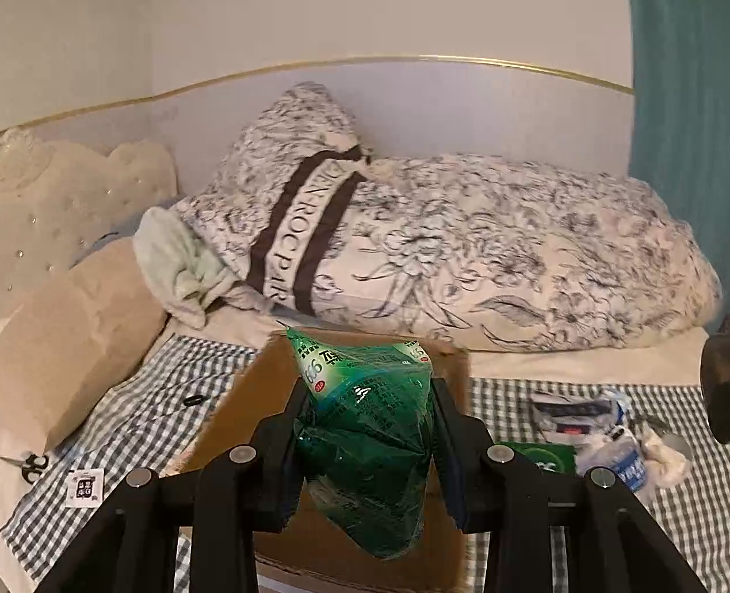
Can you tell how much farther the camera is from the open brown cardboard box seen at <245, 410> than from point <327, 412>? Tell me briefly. It's 25.3 cm farther away.
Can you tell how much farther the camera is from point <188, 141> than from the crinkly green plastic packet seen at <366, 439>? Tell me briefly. It's 131.7 cm farther away.
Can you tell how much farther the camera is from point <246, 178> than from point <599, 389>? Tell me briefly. It's 32.0 cm farther away.
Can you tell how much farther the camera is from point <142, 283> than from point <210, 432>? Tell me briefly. It's 35.4 cm farther away.
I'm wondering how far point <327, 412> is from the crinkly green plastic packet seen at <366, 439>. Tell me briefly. Somewhere around 1.3 cm.
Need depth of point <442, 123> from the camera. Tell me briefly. About 111.2 cm.
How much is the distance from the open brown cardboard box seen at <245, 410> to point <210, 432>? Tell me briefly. 6.1 cm
